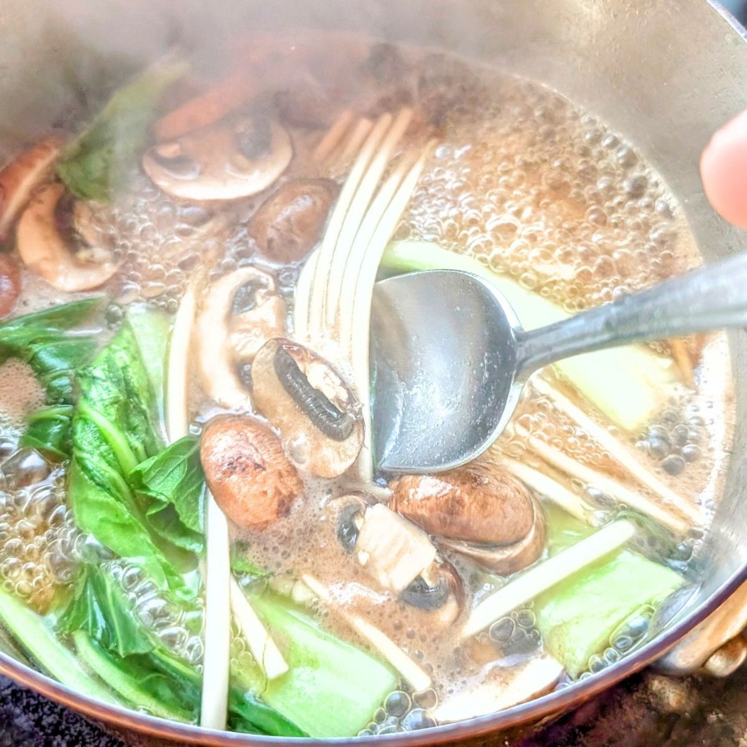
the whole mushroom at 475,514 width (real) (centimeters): 2.3
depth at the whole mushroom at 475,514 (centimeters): 26.2
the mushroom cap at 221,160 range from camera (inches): 12.8
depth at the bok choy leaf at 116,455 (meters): 0.272
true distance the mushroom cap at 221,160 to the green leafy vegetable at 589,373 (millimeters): 126
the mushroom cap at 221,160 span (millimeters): 44
